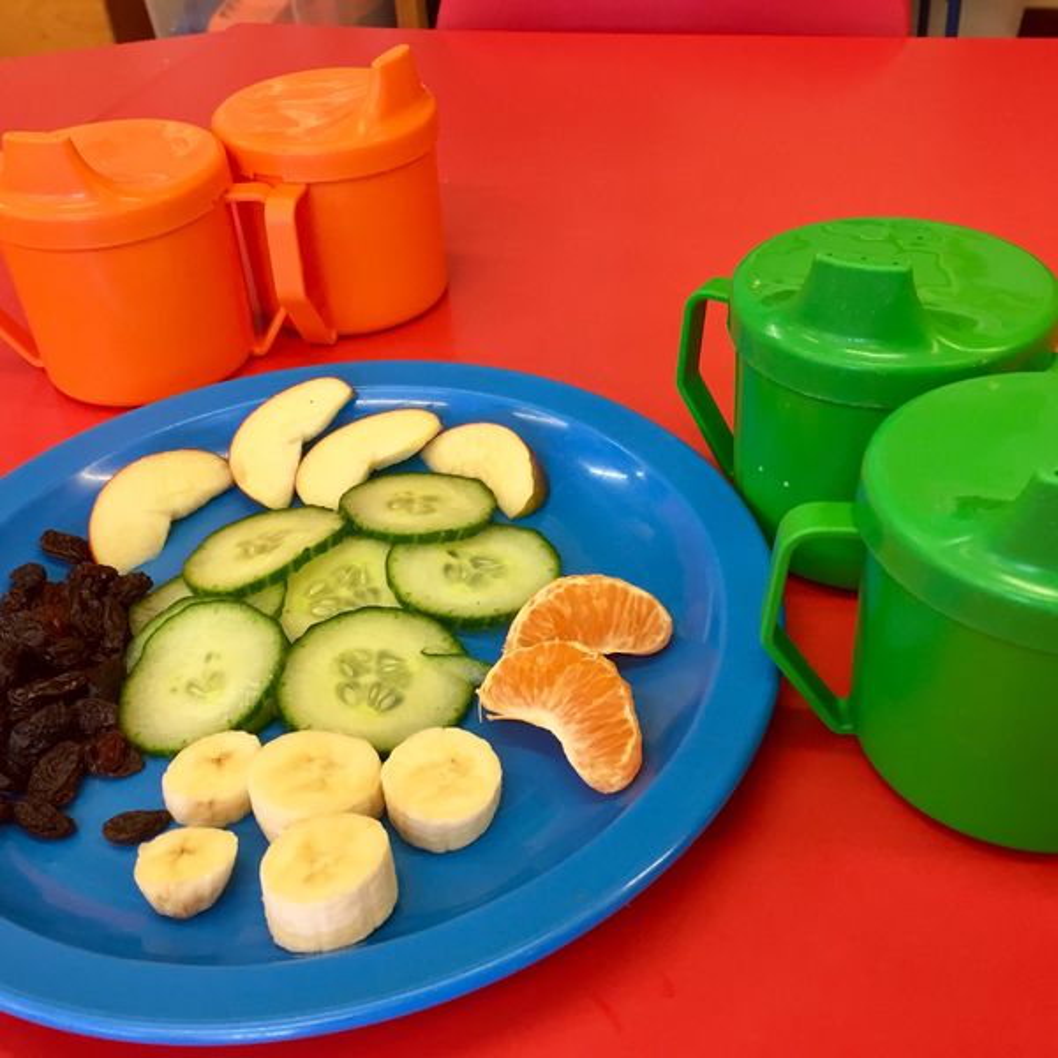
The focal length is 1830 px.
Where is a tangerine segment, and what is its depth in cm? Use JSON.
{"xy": [593, 616], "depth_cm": 46.2}
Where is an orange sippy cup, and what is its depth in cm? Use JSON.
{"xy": [348, 189], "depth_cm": 56.8}
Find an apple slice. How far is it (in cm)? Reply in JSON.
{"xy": [362, 452], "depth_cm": 53.9}
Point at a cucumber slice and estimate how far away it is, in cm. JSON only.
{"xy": [374, 678], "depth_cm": 46.5}
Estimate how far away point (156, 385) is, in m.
0.572
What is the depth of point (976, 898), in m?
0.414
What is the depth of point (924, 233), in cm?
47.1
